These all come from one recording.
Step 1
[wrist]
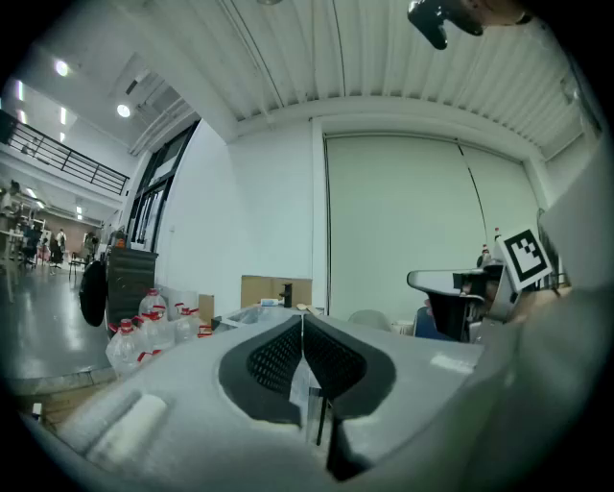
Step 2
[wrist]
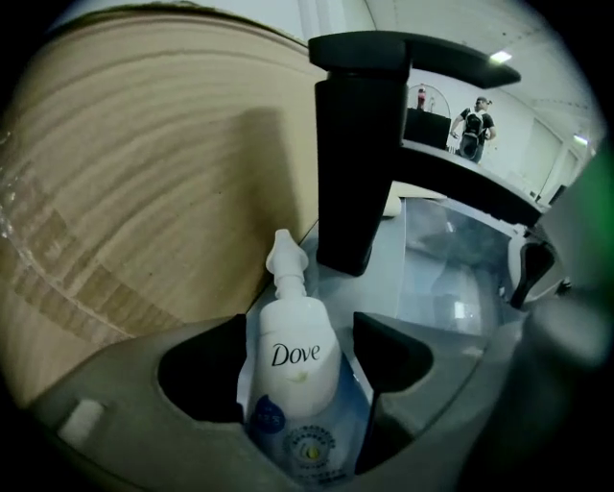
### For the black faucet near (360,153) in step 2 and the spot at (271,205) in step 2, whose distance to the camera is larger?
the spot at (271,205) in step 2

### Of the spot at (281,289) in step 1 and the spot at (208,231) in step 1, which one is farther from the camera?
the spot at (208,231) in step 1

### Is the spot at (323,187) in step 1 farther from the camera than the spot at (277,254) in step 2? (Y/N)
Y

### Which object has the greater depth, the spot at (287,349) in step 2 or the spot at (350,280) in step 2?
the spot at (350,280) in step 2

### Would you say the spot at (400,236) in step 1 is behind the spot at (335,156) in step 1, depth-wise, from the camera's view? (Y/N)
N

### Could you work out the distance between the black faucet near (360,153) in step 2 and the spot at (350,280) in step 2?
about 0.1 metres

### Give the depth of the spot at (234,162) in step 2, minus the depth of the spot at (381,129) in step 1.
-1.2 metres

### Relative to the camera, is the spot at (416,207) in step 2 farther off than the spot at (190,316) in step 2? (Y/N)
Y

